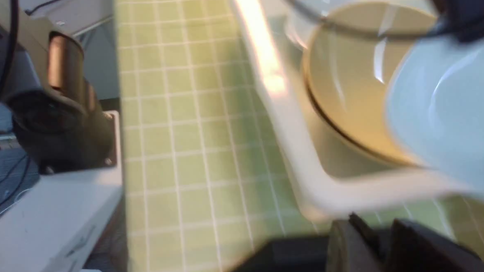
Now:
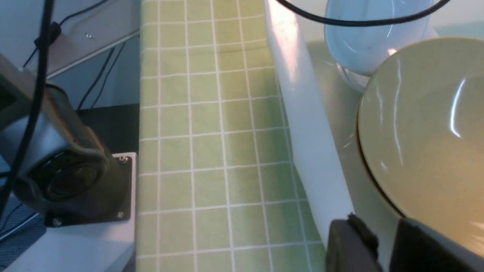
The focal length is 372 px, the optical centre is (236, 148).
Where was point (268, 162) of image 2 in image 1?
[235, 114]
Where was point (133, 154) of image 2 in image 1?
[115, 112]
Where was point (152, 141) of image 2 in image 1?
[132, 100]
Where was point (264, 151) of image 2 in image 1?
[231, 105]
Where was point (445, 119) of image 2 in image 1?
[371, 70]
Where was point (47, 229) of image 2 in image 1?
[41, 177]
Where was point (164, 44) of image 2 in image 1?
[137, 19]
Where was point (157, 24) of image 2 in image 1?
[128, 4]
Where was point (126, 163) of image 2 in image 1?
[110, 120]
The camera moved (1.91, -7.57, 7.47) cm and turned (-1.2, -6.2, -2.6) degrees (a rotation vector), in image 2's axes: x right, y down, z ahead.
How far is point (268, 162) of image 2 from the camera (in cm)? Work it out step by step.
Match in image 1: (235, 114)
Lens distortion: small
Without the rotation = (235, 114) rotated by (1.2, 6.2, 2.6) degrees = (277, 107)
Parallax in y = 107 - 162 = -55 px
Pixels from centre = 107 - 148 = -41 px
Depth = (focal length × move down - pixels from centre × move ahead) / parallax = (372 × (-7.57) - (-41) × 7.47) / (-55) = (-2816.04 - (-306.27)) / (-55) = -2509.77 / (-55) = 45.6 cm
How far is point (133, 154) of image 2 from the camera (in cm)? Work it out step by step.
Match in image 1: (115, 112)
Lens distortion: small
Without the rotation = (115, 112) rotated by (1.2, 6.2, 2.6) degrees = (160, 101)
Parallax in y = 101 - 154 = -53 px
Pixels from centre = 101 - 148 = -47 px
Depth = (focal length × move down - pixels from centre × move ahead) / parallax = (372 × (-7.57) - (-47) × 7.47) / (-53) = (-2816.04 - (-351.09)) / (-53) = -2464.95 / (-53) = 46.5 cm
